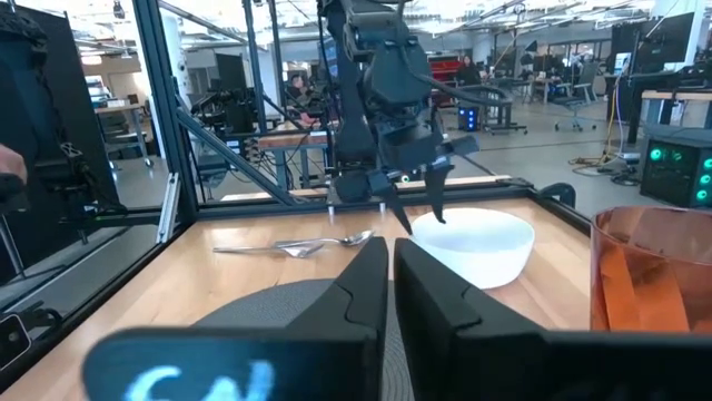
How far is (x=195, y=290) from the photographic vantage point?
50.2 cm

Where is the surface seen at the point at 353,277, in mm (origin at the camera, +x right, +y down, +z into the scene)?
(0, 17, 79)

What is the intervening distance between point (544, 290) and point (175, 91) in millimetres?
732

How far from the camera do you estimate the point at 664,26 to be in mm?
2846

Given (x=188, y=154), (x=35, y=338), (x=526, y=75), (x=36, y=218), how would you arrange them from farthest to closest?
(x=526, y=75) > (x=36, y=218) > (x=188, y=154) > (x=35, y=338)

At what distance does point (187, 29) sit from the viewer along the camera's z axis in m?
3.767

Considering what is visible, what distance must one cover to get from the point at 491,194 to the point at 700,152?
2.471 metres

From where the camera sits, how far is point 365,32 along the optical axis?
372 millimetres

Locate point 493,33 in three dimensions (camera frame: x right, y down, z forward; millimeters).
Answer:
(1682, -1997, 4360)

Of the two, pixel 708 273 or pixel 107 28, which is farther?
pixel 107 28

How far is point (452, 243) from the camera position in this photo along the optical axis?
1.761 ft

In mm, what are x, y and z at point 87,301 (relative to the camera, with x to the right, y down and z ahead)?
(-354, 136, 472)

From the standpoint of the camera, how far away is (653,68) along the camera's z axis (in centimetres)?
291.3

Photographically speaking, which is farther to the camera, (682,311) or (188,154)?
(188,154)

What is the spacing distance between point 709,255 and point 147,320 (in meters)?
0.534

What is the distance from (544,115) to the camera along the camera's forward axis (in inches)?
182.03

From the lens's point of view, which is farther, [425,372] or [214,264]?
[214,264]

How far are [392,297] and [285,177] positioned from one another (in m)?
1.545

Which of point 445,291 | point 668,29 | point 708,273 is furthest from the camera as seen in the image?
point 668,29

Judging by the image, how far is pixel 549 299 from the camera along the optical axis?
425 millimetres

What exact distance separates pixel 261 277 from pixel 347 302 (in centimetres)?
48.9

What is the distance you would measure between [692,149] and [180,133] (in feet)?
10.036

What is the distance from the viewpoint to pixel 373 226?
696 mm
